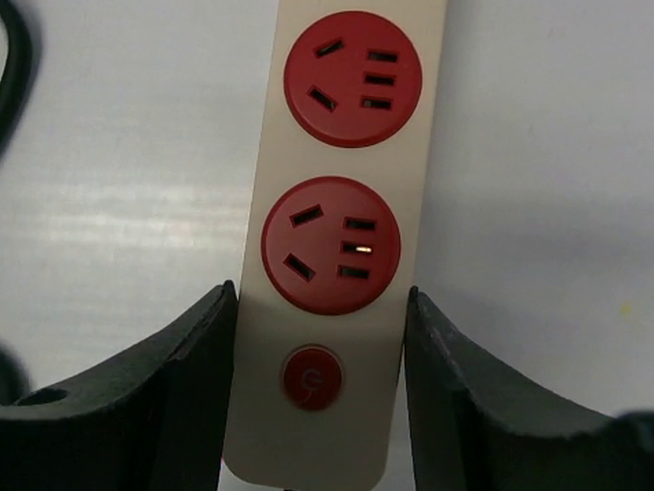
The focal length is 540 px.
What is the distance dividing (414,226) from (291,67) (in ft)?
0.164

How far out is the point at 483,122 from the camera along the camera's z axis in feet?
0.565

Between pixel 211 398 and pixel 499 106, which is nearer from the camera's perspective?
pixel 211 398

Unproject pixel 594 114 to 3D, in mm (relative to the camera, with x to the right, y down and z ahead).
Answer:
(89, -43, 173)

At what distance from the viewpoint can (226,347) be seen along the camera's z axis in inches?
4.82

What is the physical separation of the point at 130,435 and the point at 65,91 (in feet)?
0.440

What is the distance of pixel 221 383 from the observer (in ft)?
0.388

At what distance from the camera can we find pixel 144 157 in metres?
0.169

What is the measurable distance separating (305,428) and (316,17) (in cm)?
10.4

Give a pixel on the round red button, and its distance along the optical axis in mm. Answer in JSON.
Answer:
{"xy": [314, 379], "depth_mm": 133}

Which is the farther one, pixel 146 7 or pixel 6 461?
pixel 146 7

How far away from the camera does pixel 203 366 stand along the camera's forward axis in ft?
0.341

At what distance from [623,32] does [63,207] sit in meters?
0.190

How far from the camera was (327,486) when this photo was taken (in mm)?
135

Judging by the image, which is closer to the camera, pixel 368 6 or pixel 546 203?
pixel 368 6

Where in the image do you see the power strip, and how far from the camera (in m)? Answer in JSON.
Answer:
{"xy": [346, 154], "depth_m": 0.135}

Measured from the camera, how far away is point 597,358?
0.570ft

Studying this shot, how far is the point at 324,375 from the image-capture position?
0.437ft

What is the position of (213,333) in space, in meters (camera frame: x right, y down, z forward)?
(-0.023, 0.018, 0.112)
